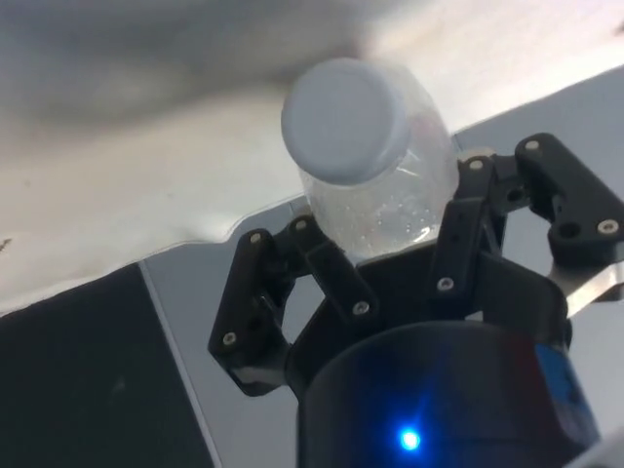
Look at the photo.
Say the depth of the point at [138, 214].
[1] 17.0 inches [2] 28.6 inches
[1] 17.0 inches
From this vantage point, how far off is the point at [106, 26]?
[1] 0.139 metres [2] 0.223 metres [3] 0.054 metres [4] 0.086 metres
[1] 0.139 metres
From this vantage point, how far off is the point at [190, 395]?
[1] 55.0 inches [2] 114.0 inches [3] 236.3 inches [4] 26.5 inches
[1] 55.0 inches
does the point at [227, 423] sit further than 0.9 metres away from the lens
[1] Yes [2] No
[1] Yes
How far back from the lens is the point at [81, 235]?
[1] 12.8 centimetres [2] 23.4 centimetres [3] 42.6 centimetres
[3] 42.6 centimetres
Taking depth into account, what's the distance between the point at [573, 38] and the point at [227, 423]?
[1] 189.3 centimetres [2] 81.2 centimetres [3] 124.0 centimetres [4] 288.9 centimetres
[3] 124.0 centimetres
